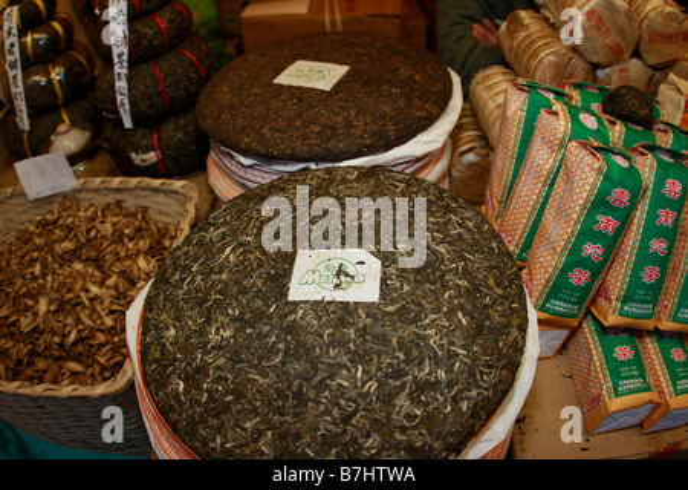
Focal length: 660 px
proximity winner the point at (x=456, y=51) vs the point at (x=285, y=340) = the point at (x=285, y=340)
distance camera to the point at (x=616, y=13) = 30.4 inches
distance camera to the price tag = 36.7 inches
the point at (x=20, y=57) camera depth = 37.8 inches
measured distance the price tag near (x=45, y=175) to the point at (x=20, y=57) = 7.2 inches
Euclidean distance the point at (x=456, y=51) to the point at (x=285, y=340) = 25.3 inches
